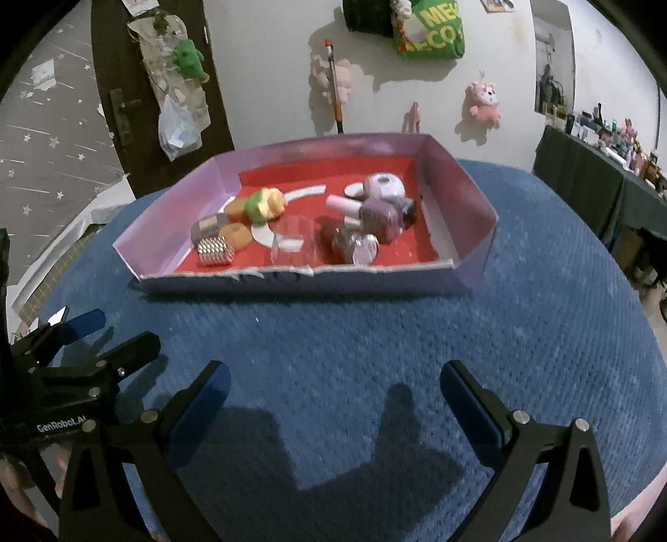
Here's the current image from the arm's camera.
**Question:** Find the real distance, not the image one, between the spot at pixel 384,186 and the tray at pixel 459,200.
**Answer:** 89mm

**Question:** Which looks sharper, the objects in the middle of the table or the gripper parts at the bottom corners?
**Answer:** The picture is reasonably clear throughout, with no strong difference in sharpness between the two.

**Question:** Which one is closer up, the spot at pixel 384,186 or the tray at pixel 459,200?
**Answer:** the tray

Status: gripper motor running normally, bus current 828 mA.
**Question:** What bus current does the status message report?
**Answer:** The status message reports a bus current of 828 mA.

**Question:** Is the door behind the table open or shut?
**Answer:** The dark door at the back looks shut.

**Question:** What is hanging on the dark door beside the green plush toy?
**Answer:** A pale plastic bag

